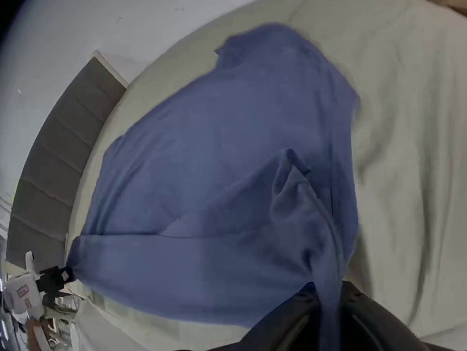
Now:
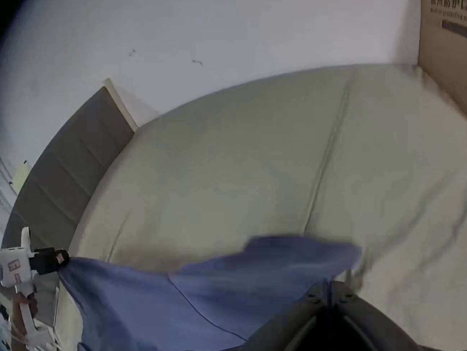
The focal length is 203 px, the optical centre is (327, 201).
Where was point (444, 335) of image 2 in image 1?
[390, 59]
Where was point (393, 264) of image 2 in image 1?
[338, 37]
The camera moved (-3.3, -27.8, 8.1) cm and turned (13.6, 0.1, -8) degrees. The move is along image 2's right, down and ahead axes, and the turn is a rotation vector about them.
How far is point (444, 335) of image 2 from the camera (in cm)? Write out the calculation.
Same point in image 1: (390, 59)
Lens distortion: too large to triangulate
Depth ≈ 18.2 cm
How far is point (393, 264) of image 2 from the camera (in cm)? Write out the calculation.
Same point in image 1: (338, 37)
Lens distortion: too large to triangulate
Depth ≈ 24.5 cm
